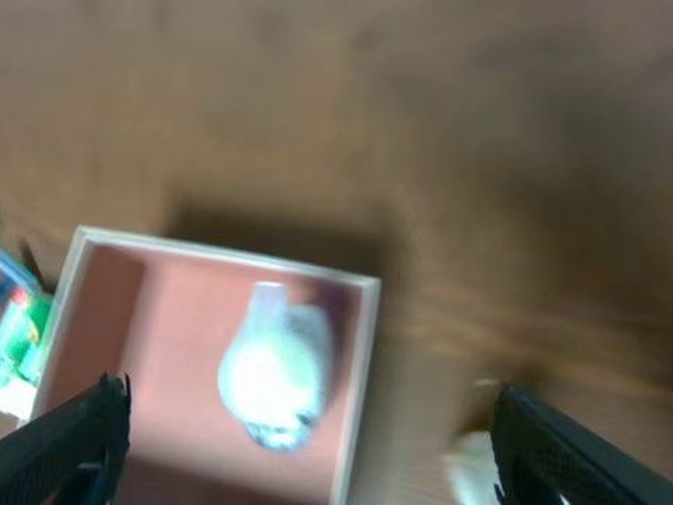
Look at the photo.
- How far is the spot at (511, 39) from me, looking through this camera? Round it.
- 39 cm
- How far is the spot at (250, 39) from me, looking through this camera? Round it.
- 41 cm
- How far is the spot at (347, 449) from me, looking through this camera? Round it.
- 27 cm
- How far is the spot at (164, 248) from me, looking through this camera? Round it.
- 28 cm
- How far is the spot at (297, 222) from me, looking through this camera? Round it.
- 37 cm
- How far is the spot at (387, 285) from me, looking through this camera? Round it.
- 35 cm
